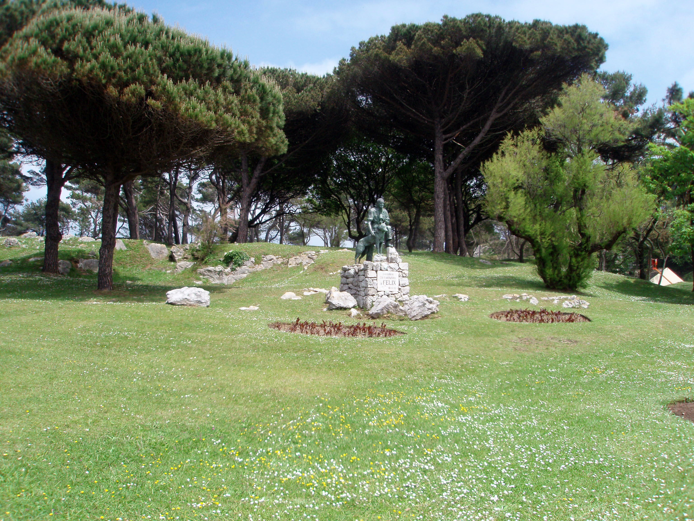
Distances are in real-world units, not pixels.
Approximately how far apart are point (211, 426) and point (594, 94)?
27.1m

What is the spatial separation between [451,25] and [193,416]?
32.7 meters

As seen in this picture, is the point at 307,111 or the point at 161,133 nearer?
the point at 161,133

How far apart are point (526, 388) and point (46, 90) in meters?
19.6

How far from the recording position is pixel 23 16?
19250mm

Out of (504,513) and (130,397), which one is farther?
(130,397)

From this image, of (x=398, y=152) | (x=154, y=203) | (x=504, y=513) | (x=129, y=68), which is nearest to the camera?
(x=504, y=513)

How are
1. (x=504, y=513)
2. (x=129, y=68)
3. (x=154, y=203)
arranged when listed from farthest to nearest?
(x=154, y=203) → (x=129, y=68) → (x=504, y=513)

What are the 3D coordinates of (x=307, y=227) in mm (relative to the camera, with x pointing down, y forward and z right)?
(-5830, 75812, -7040)

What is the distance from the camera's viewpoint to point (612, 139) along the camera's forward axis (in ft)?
85.4

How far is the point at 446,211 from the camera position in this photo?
1576 inches

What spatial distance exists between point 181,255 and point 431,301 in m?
21.6

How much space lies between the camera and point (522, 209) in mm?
24875

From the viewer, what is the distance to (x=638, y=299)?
980 inches

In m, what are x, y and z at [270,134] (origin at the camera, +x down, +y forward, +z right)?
(-6.70, 22.53, -4.03)

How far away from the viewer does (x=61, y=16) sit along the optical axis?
16703 millimetres

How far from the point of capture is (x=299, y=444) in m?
6.22

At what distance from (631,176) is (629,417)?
21346 millimetres

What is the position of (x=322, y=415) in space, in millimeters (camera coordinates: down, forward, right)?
(2610, 7176, -414)

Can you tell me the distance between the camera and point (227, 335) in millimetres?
12281

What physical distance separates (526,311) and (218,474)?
591 inches

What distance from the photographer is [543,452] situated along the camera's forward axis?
6.32 metres

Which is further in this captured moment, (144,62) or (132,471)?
(144,62)
